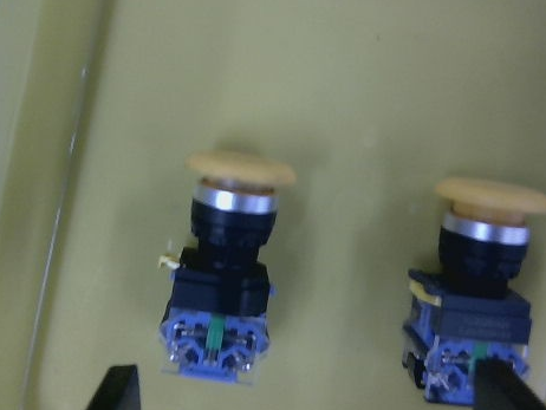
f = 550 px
[INFO] the point at x=350, y=352 range from camera: 219 millimetres.
[INFO] distance between the point at x=350, y=352 and the point at x=164, y=291: 76 millimetres.
[INFO] depth reading for the point at x=164, y=291: 211 millimetres.
